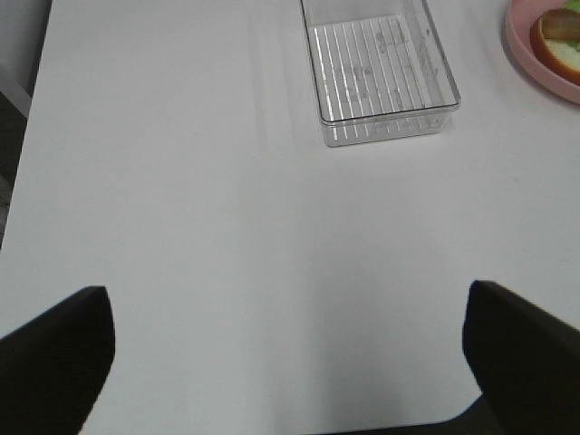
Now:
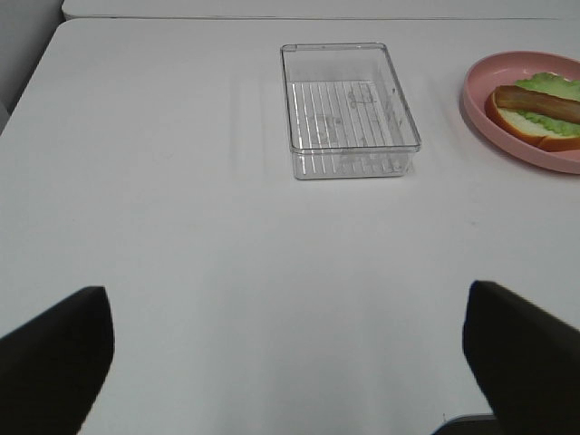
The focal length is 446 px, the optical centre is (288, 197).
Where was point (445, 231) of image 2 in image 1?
[486, 192]
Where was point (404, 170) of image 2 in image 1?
[442, 126]
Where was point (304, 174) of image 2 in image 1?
[335, 141]
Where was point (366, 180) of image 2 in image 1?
[401, 140]
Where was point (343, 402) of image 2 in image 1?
[392, 377]
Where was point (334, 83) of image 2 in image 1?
[360, 22]
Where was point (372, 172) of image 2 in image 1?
[407, 132]
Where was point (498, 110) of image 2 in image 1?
[546, 41]
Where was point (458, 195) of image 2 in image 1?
[500, 148]
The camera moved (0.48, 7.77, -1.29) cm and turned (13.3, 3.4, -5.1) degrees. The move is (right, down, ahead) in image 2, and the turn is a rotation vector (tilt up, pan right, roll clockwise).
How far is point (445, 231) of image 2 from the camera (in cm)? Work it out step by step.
Same point in image 1: (486, 192)
Lens distortion: small
Corrected for the turn = (486, 192) rotated by (-13.3, -3.4, 5.1) degrees = (455, 313)
Parallax in y = 313 − 231 = 82 px
Pixels from centre = 313 − 197 = 116 px
Depth = (focal length × move down − pixels from centre × move ahead) ÷ parallax = (446 × 7.77 − 116 × (-1.29)) ÷ 82 = (3465.42 − (-149.64)) ÷ 82 = 3615.06 ÷ 82 = 44.1 cm
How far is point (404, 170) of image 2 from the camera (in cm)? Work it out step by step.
Same point in image 1: (442, 126)
Lens distortion: small
Corrected for the turn = (442, 126) rotated by (-13.3, -3.4, 5.1) degrees = (413, 243)
Parallax in y = 243 − 170 = 73 px
Pixels from centre = 243 − 197 = 46 px
Depth = (focal length × move down − pixels from centre × move ahead) ÷ parallax = (446 × 7.77 − 46 × (-1.29)) ÷ 73 = (3465.42 − (-59.34)) ÷ 73 = 3524.76 ÷ 73 = 48.3 cm
